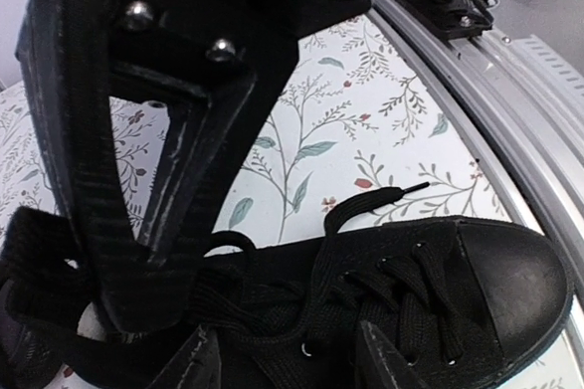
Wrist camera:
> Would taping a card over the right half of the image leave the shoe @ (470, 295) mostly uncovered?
no
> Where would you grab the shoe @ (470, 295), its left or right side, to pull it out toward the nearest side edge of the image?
right
